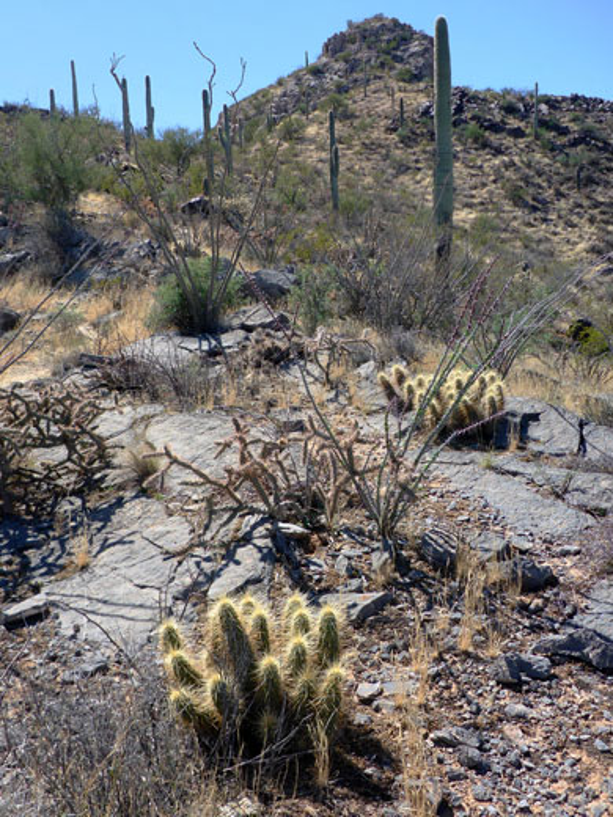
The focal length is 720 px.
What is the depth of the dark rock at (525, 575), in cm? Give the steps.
Edge pixels: (500, 575), (556, 576)
True size: about 30.0 cm
Size in pixels = sqrt((556 - 500)^2 + (576 - 575)^2) = 56 px
Distance from the camera = focal length * true size / size in pixels = 720 * 30.0 / 56 = 385.7 cm
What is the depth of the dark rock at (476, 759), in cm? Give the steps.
Edge pixels: (457, 752), (490, 767)
True size: about 13.9 cm
Size in pixels = sqrt((490 - 457)^2 + (767 - 752)^2) = 36 px
Distance from the camera = focal length * true size / size in pixels = 720 * 13.9 / 36 = 278.0 cm
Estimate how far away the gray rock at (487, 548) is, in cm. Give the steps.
Edge pixels: (470, 546), (510, 546)
True size: about 23.0 cm
Size in pixels = 510 - 470 = 40 px
Distance from the camera = focal length * true size / size in pixels = 720 * 23.0 / 40 = 414.0 cm
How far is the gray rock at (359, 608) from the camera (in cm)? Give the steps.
Edge pixels: (318, 601), (391, 599)
True size: about 37.1 cm
Size in pixels = sqrt((391 - 318)^2 + (601 - 599)^2) = 73 px
Distance from the camera = focal length * true size / size in pixels = 720 * 37.1 / 73 = 365.9 cm
